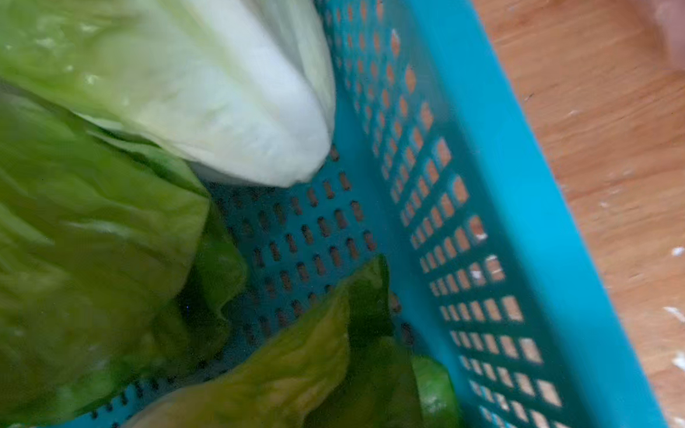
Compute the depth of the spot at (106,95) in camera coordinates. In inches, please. 4.6 in
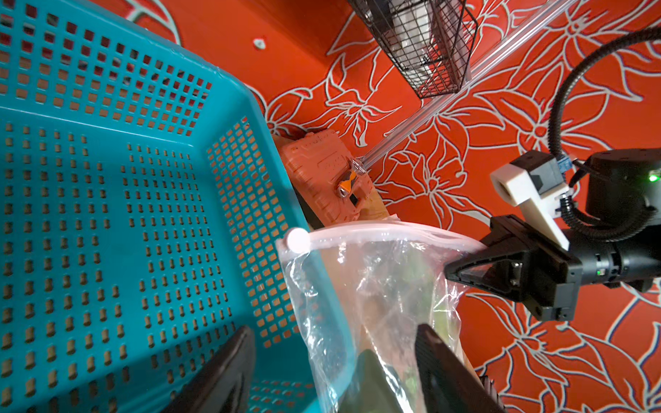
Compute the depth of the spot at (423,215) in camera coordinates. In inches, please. 31.8 in
